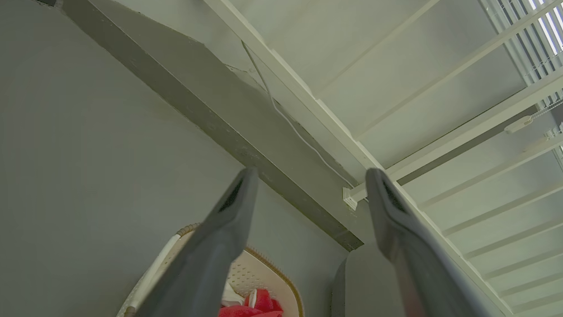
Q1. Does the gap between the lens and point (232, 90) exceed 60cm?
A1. yes

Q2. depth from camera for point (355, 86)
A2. Around 99.4cm.

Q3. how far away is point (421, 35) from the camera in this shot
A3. About 85.4cm.

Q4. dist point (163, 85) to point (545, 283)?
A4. Close to 168.6cm.

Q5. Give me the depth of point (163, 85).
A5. Estimated at 71.0cm.

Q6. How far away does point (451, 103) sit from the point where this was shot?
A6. It's about 94.8cm away.

